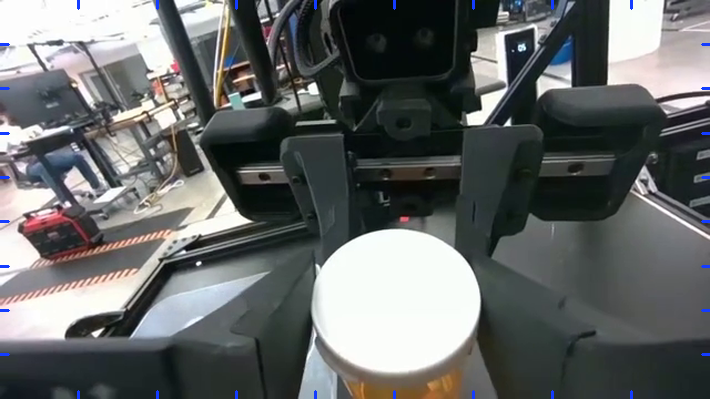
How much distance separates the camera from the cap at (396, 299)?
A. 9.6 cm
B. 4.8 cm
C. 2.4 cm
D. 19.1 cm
A. 9.6 cm

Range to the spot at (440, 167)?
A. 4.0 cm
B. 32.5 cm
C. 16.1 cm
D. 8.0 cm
C. 16.1 cm

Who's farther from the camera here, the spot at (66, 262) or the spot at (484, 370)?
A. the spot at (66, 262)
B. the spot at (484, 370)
A. the spot at (66, 262)

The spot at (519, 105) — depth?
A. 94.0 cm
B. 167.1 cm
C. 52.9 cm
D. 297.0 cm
C. 52.9 cm

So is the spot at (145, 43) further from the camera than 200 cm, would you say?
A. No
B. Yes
B. Yes

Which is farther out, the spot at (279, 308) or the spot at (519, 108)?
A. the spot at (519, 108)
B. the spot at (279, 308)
A. the spot at (519, 108)

